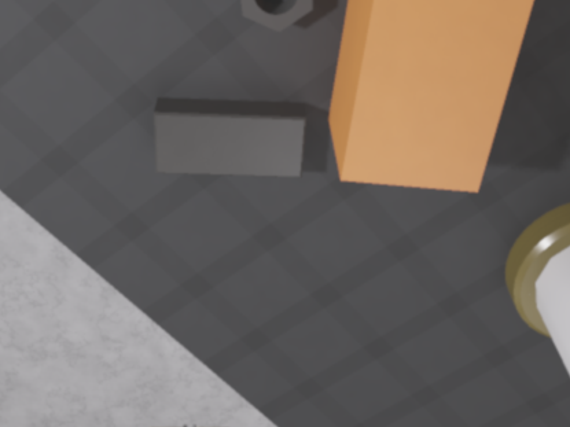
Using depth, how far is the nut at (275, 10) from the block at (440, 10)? 84 millimeters.
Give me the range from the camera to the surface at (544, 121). 395 millimeters.
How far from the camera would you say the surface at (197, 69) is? 372 millimeters.
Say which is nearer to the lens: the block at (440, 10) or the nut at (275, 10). The block.
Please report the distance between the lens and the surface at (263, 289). 449 millimeters.
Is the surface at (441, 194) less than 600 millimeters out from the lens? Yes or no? Yes.
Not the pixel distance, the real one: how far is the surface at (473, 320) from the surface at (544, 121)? 136 millimeters.
